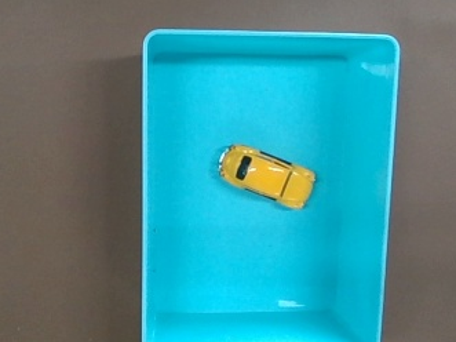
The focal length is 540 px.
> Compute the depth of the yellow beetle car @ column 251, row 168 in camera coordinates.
22.9 inches
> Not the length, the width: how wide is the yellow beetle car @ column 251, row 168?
1.7 inches
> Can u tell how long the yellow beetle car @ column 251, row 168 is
4.2 inches
